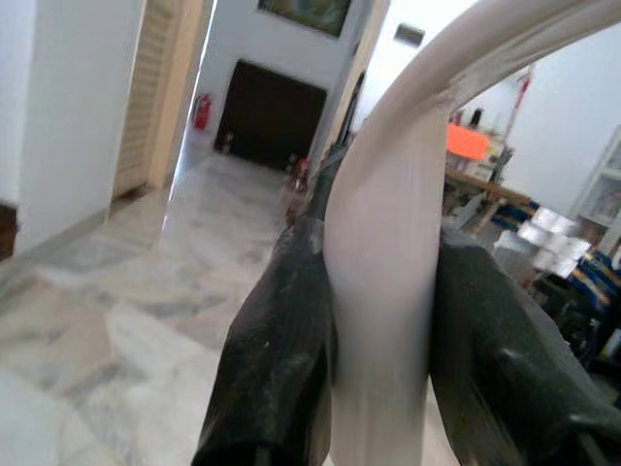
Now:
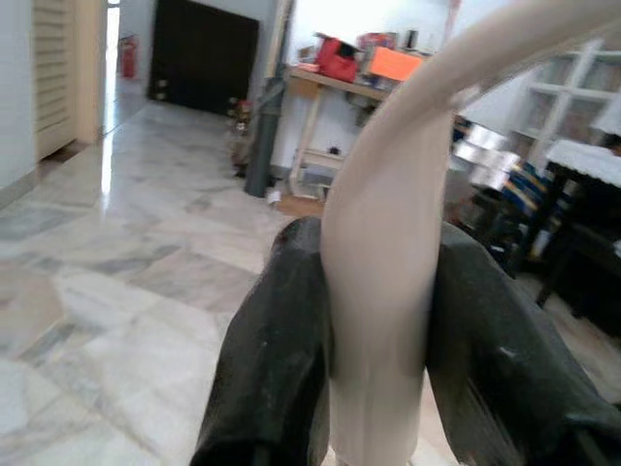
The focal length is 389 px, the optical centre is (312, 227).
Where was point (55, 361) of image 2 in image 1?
[95, 403]
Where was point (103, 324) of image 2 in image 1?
[145, 370]
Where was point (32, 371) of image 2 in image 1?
[72, 410]
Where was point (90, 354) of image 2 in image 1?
[129, 401]
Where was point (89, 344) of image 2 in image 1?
[130, 389]
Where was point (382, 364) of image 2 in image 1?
moved
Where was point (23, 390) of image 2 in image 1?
[60, 431]
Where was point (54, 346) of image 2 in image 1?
[96, 386]
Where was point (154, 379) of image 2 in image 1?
[187, 439]
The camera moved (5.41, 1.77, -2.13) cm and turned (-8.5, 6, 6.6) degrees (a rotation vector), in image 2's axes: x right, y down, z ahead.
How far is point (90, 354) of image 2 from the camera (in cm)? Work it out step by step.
Same point in image 1: (129, 401)
Lens distortion: small
With the camera's turn undone = (129, 401) rotated by (8.5, -6, -6.6) degrees = (107, 364)
Parallax in x = 107 − 90 = 17 px
Pixels from centre = 107 − 312 = -205 px
Depth = (focal length × move right − pixels from centre × move ahead) / parallax = (389 × 5.41 − (-205) × (-2.13)) / 17 = (2104.49 − 436.65) / 17 = 1667.84 / 17 = 98.1 cm
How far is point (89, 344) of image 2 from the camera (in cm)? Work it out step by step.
Same point in image 1: (130, 389)
Lens distortion: small
With the camera's turn undone = (130, 389) rotated by (8.5, -6, -6.6) degrees = (106, 353)
Parallax in x = 106 − 89 = 17 px
Pixels from centre = 106 − 312 = -206 px
Depth = (focal length × move right − pixels from centre × move ahead) / parallax = (389 × 5.41 − (-206) × (-2.13)) / 17 = (2104.49 − 438.78) / 17 = 1665.71 / 17 = 98.0 cm
